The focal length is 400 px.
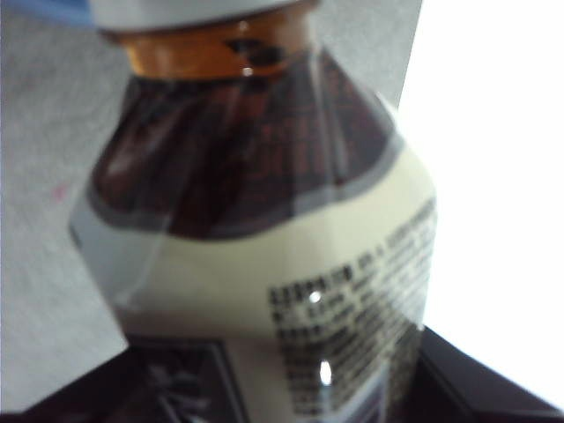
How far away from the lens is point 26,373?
269mm

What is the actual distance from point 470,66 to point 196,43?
57.3 cm

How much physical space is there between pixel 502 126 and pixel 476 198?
0.13 m

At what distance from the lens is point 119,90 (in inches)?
8.99

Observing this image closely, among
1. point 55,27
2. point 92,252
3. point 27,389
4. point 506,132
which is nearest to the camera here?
point 92,252

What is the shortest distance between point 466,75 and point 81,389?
628 mm

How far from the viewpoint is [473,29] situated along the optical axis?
0.53 m

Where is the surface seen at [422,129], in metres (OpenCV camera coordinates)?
(0.229, -0.139, 0.683)

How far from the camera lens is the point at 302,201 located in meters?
0.07

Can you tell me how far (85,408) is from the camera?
6.8 cm

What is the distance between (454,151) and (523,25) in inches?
8.30

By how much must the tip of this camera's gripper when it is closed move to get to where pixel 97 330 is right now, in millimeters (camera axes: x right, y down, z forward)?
(-151, 64, 189)

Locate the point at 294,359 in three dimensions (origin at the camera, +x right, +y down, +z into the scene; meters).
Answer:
(0.001, 0.019, 0.050)

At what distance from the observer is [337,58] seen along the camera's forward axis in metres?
0.44

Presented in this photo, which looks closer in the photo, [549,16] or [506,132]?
[549,16]

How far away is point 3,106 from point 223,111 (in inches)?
5.19

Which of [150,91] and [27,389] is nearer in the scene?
[150,91]

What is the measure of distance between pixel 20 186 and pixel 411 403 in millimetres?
213

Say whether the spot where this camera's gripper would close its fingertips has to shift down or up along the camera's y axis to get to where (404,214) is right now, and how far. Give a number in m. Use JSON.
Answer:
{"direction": "up", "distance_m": 0.028}

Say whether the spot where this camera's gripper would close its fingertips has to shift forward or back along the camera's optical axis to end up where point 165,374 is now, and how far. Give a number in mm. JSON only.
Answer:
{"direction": "back", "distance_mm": 40}

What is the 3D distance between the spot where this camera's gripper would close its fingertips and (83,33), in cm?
17.2

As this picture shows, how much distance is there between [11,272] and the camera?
226 millimetres

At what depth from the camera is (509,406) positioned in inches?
2.62

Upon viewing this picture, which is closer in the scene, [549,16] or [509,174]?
[549,16]

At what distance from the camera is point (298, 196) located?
66 millimetres

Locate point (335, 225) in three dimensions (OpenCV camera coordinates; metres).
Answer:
(0.007, 0.002, 0.062)

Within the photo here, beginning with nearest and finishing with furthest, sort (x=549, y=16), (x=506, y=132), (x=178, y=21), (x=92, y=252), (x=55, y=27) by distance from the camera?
(x=92, y=252) → (x=178, y=21) → (x=55, y=27) → (x=549, y=16) → (x=506, y=132)
